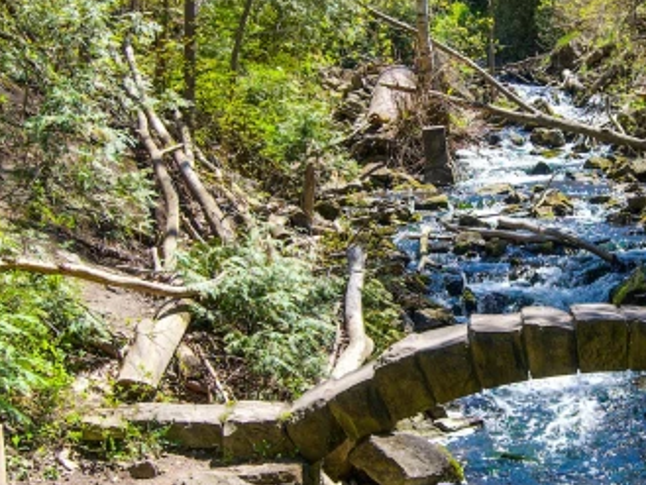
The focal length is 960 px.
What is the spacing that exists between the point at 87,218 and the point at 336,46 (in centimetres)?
710

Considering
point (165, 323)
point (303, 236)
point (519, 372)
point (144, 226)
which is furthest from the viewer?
point (303, 236)

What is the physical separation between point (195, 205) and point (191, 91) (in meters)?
2.38

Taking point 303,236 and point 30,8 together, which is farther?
point 303,236

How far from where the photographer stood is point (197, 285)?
7.92 meters

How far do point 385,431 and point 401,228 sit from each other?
701 centimetres

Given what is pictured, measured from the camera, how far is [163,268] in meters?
8.67

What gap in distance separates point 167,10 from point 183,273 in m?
4.94

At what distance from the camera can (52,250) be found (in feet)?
23.5

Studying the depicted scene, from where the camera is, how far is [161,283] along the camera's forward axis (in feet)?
26.6

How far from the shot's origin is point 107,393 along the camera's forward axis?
22.1 feet

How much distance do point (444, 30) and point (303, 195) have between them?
9.61 metres

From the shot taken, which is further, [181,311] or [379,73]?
[379,73]

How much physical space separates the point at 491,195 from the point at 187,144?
6.39 meters

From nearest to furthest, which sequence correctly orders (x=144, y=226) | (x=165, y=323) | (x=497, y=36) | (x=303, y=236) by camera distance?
(x=165, y=323)
(x=144, y=226)
(x=303, y=236)
(x=497, y=36)

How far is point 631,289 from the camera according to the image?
1074 cm

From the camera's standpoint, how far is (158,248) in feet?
30.0

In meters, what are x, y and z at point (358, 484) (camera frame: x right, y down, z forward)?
(0.29, 1.92, 7.68)

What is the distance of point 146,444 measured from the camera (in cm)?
632

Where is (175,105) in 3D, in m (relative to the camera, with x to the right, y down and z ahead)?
(-1.60, -1.54, 11.10)

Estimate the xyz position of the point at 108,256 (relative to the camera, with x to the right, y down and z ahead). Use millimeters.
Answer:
(-1834, 117, 8876)

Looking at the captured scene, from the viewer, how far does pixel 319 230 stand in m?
11.8
